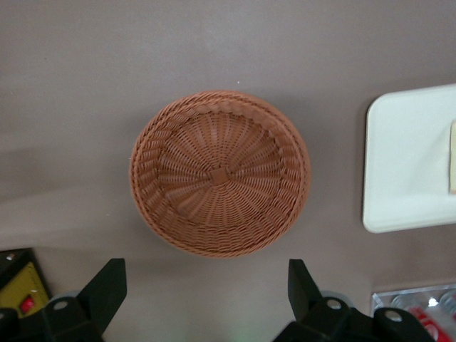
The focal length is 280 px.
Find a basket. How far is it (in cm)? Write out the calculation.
Pixel: (221, 165)
Endpoints: (159, 113), (280, 235)
Size in pixels = √((280 − 159)² + (235 − 113)²) = 172 px
Real size ≈ 28.7 cm
Distance from the camera = focal length × real size ÷ size in pixels = 280 × 28.7 ÷ 172 = 46.7 cm
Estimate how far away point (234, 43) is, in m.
0.427
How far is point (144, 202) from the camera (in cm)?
46.2
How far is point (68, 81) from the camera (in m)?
0.440
